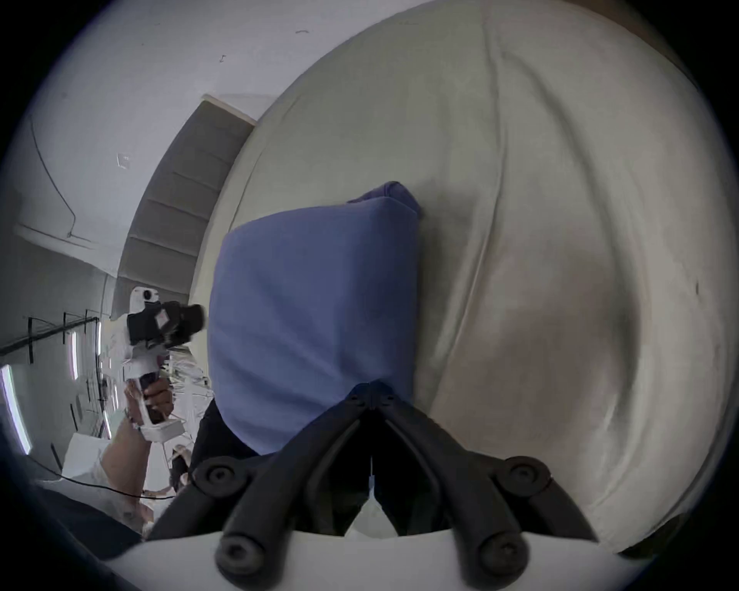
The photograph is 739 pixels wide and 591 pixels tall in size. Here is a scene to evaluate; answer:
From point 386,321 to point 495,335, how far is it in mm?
57

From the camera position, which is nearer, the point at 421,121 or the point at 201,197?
the point at 421,121

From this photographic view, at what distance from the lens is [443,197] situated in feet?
0.37

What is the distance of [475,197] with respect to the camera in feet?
0.33

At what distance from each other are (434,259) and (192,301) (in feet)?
2.74

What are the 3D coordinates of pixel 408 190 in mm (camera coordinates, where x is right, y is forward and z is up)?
(25, 128, 67)

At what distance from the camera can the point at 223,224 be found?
450mm

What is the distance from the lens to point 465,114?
0.360 feet

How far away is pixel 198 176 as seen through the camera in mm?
678

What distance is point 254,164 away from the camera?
1.344 ft

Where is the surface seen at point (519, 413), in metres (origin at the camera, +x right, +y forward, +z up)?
(0.066, 0.073, -0.052)

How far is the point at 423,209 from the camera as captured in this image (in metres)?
0.12

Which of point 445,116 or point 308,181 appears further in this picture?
point 308,181

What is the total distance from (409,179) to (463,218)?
0.162ft

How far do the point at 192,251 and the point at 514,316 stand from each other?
103.5cm

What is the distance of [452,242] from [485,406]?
8.2cm

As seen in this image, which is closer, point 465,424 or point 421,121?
point 465,424

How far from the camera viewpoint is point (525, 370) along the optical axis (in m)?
0.07

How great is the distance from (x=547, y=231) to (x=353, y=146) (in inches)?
6.97

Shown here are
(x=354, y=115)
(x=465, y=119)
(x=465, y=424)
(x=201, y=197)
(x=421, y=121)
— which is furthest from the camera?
(x=201, y=197)

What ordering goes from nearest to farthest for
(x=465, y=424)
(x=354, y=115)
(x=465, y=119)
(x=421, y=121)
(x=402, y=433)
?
(x=402, y=433) < (x=465, y=424) < (x=465, y=119) < (x=421, y=121) < (x=354, y=115)

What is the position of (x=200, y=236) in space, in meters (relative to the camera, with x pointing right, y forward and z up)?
(-0.720, 0.728, 0.251)

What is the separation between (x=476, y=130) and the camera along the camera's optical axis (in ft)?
0.34
